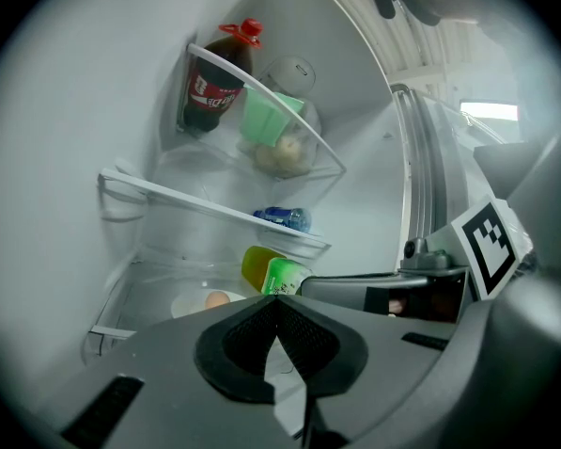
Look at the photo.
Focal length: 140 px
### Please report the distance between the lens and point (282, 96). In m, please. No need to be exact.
Around 0.19 meters

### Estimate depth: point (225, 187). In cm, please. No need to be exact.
Around 42 centimeters

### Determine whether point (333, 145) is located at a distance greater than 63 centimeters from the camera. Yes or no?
No

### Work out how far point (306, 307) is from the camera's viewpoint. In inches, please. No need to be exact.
Around 3 inches

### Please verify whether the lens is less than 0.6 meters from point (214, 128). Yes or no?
Yes

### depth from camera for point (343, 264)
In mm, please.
Around 300 millimeters

